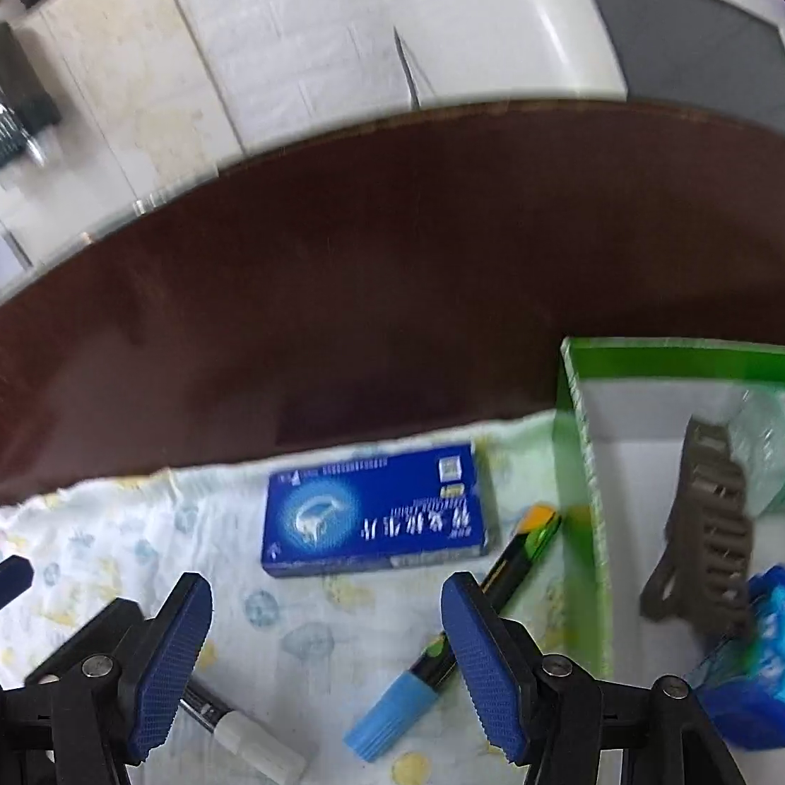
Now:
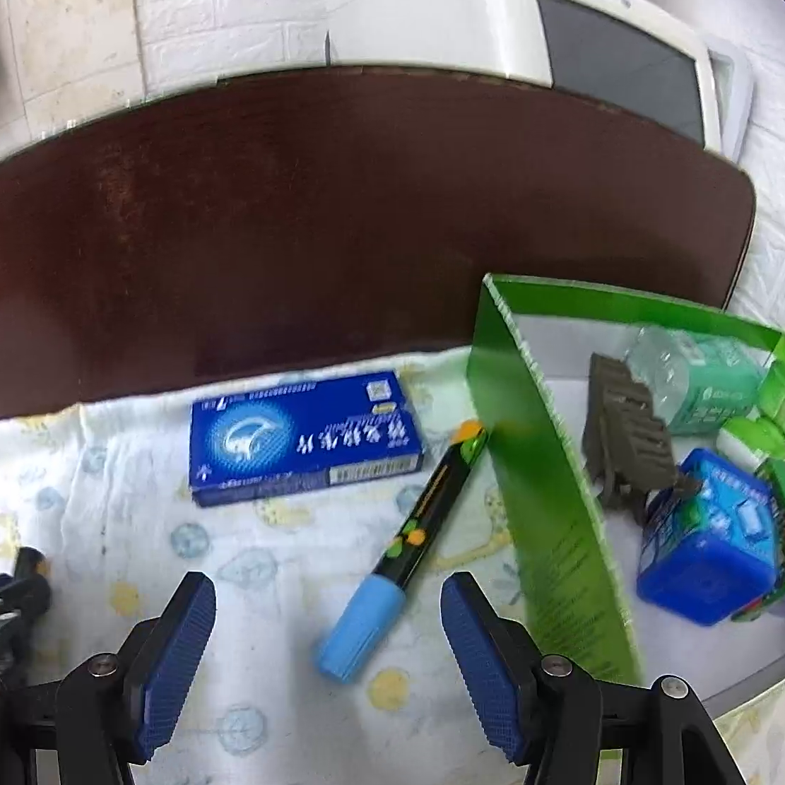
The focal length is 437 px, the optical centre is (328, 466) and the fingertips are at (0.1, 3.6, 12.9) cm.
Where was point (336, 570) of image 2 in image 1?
[386, 654]
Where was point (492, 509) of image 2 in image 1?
[551, 604]
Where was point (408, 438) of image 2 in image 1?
[471, 528]
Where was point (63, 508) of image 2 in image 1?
[157, 563]
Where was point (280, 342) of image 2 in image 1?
[359, 406]
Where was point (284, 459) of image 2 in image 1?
[347, 544]
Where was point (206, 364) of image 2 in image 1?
[288, 428]
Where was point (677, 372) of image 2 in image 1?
[779, 451]
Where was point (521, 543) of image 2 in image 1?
[571, 644]
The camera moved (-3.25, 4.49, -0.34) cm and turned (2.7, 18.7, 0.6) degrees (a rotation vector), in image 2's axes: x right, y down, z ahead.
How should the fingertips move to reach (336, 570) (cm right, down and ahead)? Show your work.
In image 1: (386, 654)
Lens distortion: too large to triangulate
Depth ≈ 16.5 cm
Right of the camera = (x - centre x) × depth / focal length = (336 - 328) × 16.5 / 437 = 0.3 cm
Down from the camera = (y - centre y) × depth / focal length = (570 - 466) × 16.5 / 437 = 3.9 cm
From the fingertips = (right, down, depth) - fingertips = (0.3, 3.9, 16.5) - (0.1, 3.6, 12.9) = (0.2, 0.3, 3.6) cm
Would closing now pinch that exact spot? no
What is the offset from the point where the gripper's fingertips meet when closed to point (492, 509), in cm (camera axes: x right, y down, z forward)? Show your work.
In image 1: (551, 604)
Lens distortion: too large to triangulate
Depth ≈ 17.4 cm
Right of the camera ≈ 6.9 cm
Down from the camera ≈ 1.8 cm
From the fingertips = (right, down, depth) - fingertips = (6.9, 1.8, 17.4) - (0.1, 3.6, 12.9) = (6.8, -1.8, 4.5) cm
Would closing now pinch that exact spot? no
